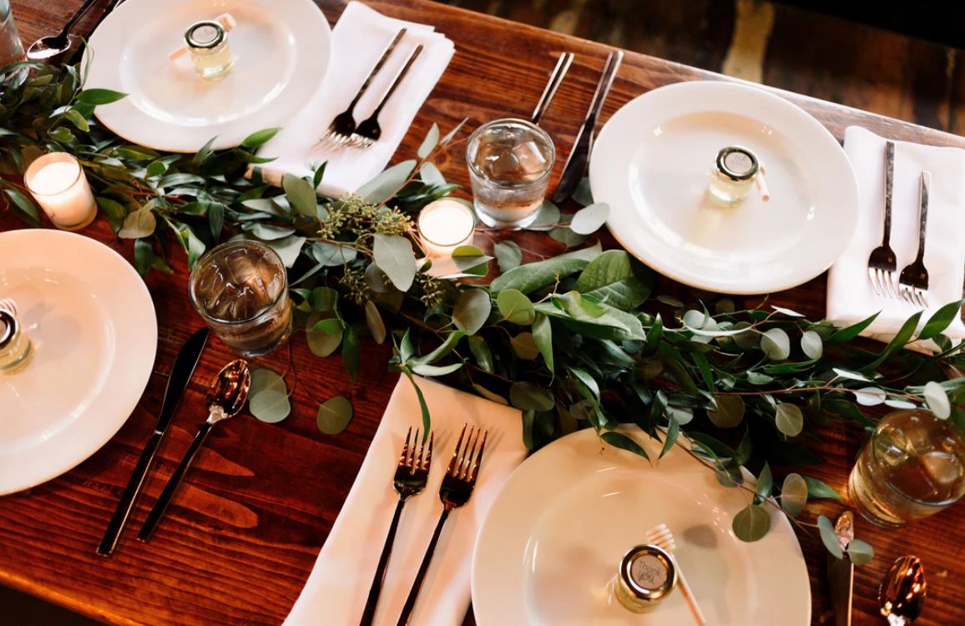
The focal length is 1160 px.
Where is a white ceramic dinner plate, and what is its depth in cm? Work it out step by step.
Location: (682, 168)
Edge pixels: (593, 148), (854, 225)
Apparent span = √((854 − 593)² + (225 − 148)²) = 272 px
Physical span ≈ 25.9 cm
Distance = focal length × physical span ÷ apparent span = 1160 × 25.9 ÷ 272 = 110.5 cm
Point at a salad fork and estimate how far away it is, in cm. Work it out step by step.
Location: (885, 251)
Edge pixels: (881, 295), (891, 141)
Apparent span = √((891 − 881)² + (295 − 141)²) = 154 px
Physical span ≈ 14.3 cm
Distance = focal length × physical span ÷ apparent span = 1160 × 14.3 ÷ 154 = 107.7 cm
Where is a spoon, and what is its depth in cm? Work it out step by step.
Location: (218, 411)
Edge pixels: (141, 540), (245, 363)
Apparent span = √((245 − 141)² + (540 − 363)²) = 205 px
Physical span ≈ 18.0 cm
Distance = focal length × physical span ÷ apparent span = 1160 × 18.0 ÷ 205 = 101.9 cm
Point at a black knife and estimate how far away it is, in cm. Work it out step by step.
Location: (155, 438)
Edge pixels: (103, 556), (202, 328)
Apparent span = √((202 − 103)² + (556 − 328)²) = 249 px
Physical span ≈ 21.5 cm
Distance = focal length × physical span ÷ apparent span = 1160 × 21.5 ÷ 249 = 100.2 cm
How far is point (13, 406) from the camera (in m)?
0.990
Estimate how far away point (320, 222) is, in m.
1.045
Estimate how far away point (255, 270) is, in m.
1.024
